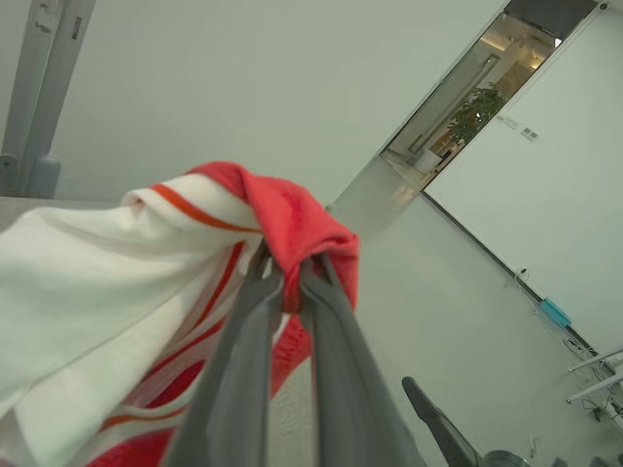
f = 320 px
Question: Report the depth value at the spot at (470, 166).
[1] 3.6 meters
[2] 0.4 meters
[3] 1.7 meters
[4] 0.8 meters
Answer: [1] 3.6 meters

Question: depth of the spot at (585, 257)
[1] 2.0 meters
[2] 3.1 meters
[3] 4.8 meters
[4] 7.4 meters
Answer: [2] 3.1 meters

Question: Checking: how far is the spot at (501, 378) from my camera right now?
[1] 1.3 meters
[2] 2.7 meters
[3] 1.9 meters
[4] 0.9 meters
Answer: [3] 1.9 meters

